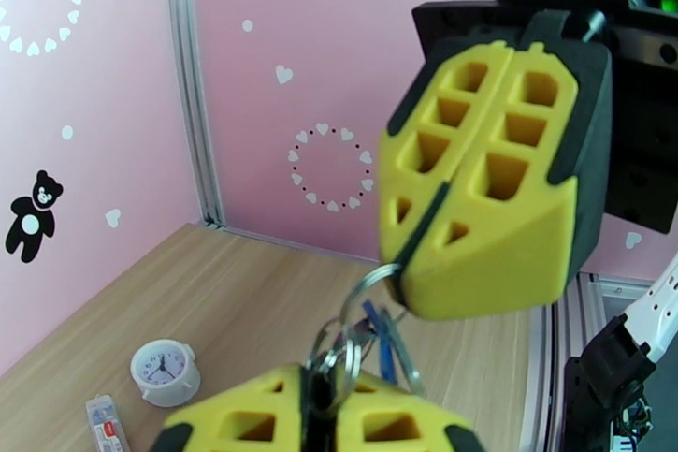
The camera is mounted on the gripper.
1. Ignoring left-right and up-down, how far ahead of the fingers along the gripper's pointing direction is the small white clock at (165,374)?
The approach depth from the fingertips to the small white clock at (165,374) is about 21.1 cm.
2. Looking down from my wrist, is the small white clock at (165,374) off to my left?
yes
